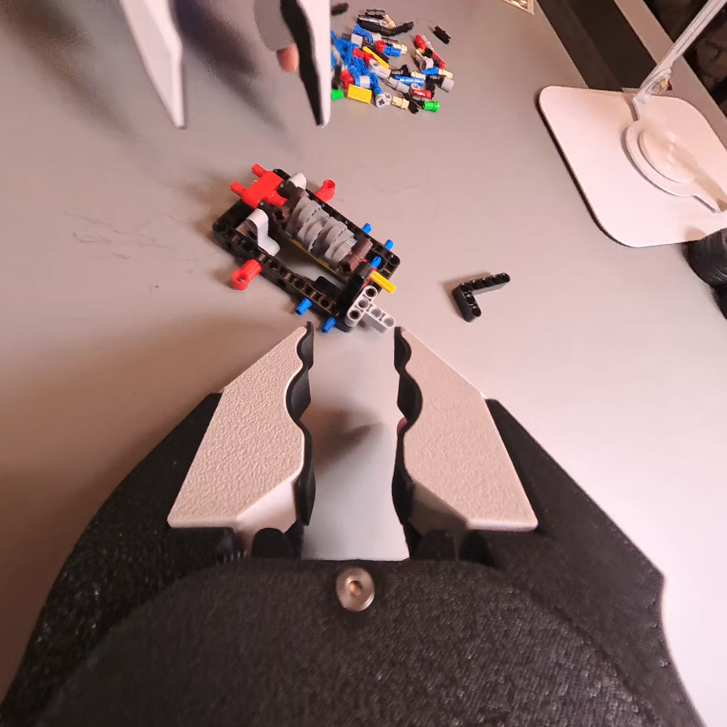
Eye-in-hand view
What is the distance between the camera and point x=571, y=493? Answer: 2.7 in
How far away from the viewer does point x=616, y=694 sit? Answer: 1.6 in
What's the length of the vector from point x=22, y=28 to point x=571, y=493? Answer: 13.2 in
Please give distance of point x=317, y=20 from point x=616, y=694. Answer: 9.6 in
